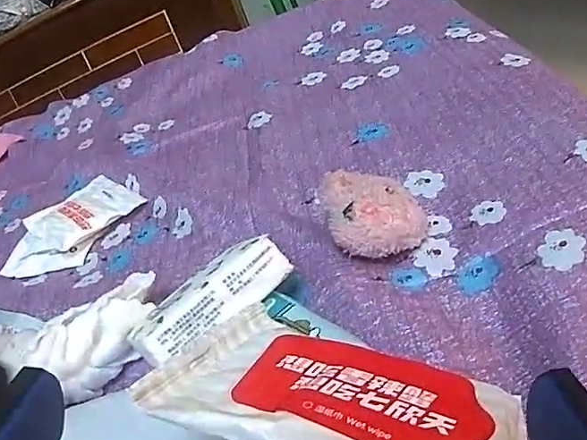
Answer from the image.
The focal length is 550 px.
Give me the signed offset of the tissue pack from the camera along each of the axes x right, y down, z forward, in meters. -> -0.032, 0.035, 0.221
What is the position of the red label expressed in the camera frame? Axes: x right, y down, z forward. Answer in meters. -> 0.024, 0.054, 0.151
Give the glove's coordinates in the camera frame, in meters, with axes x right, y down, z forward. -> -0.095, 0.056, 0.241
Report x, y, z in meters for the pink fluffy toy, relative to the camera, with axes x right, y down, z forward. -> 0.033, 0.000, 0.245
